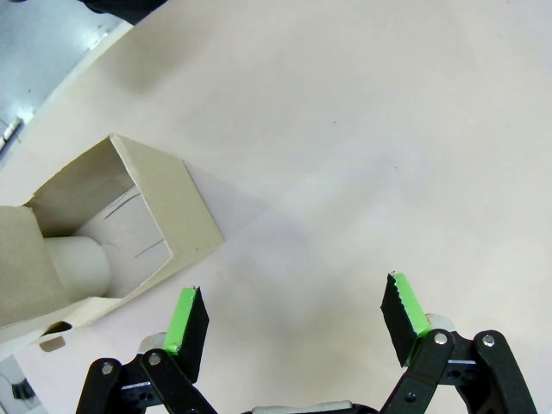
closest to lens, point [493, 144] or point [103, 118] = point [493, 144]
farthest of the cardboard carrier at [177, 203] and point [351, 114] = point [351, 114]
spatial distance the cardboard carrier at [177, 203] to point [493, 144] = 0.255 meters
